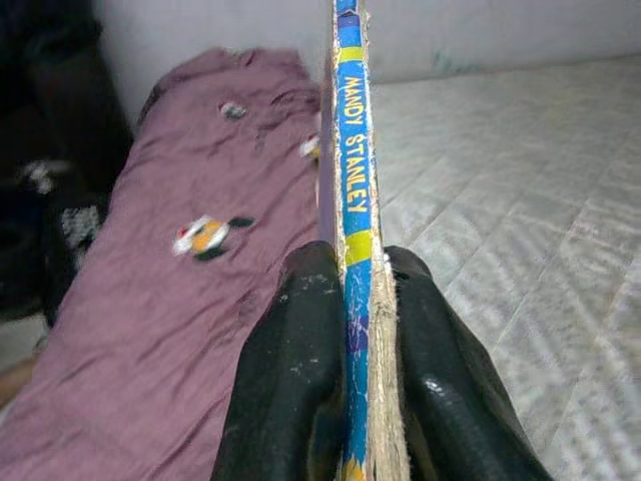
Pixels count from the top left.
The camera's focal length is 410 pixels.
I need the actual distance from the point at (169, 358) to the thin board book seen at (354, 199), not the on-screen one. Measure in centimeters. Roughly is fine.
approximately 48 centimeters

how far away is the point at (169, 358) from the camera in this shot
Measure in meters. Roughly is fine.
approximately 0.50 meters

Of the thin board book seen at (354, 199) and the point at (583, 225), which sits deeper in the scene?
the point at (583, 225)

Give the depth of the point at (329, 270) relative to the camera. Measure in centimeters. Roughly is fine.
approximately 8 centimeters

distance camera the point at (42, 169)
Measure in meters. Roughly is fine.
approximately 0.96 meters

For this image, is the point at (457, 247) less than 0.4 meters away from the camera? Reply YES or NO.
NO

